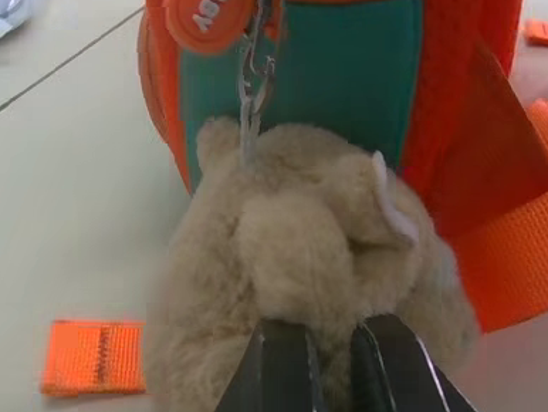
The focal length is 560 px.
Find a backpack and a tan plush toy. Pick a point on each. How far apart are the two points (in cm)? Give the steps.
Backpack: pixel (393, 39), depth ≈ 10.6 cm
Tan plush toy: pixel (308, 237), depth ≈ 9.0 cm
Offset in the image plane ≈ 4.3 cm
Depth offset = 10.6 - 9.0 = 1.6 cm
Distance = √(offset in the image plane² + depth offset²) = √(4.3² + 1.6²) = 4.6 cm
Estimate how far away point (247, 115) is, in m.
0.106
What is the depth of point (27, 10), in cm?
32.6
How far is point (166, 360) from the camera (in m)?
0.102
